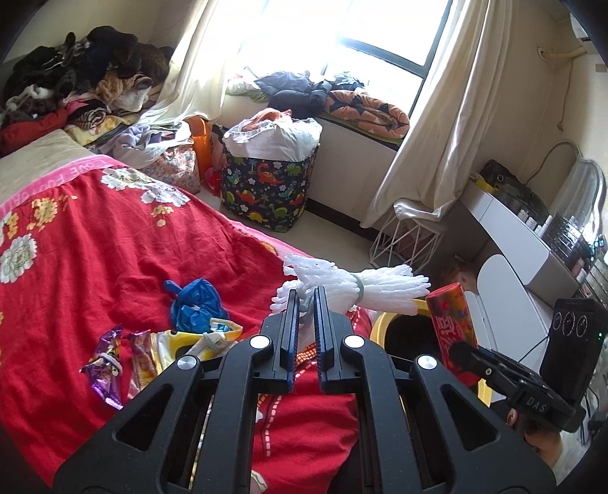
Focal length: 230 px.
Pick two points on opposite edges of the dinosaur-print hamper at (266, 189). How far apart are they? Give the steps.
Actual size: about 49.9 cm
Endpoints: (221, 189), (308, 189)
Size in pixels = 308 - 221 = 87 px
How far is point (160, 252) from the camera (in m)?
0.291
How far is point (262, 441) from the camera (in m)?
0.158
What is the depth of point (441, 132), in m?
0.991
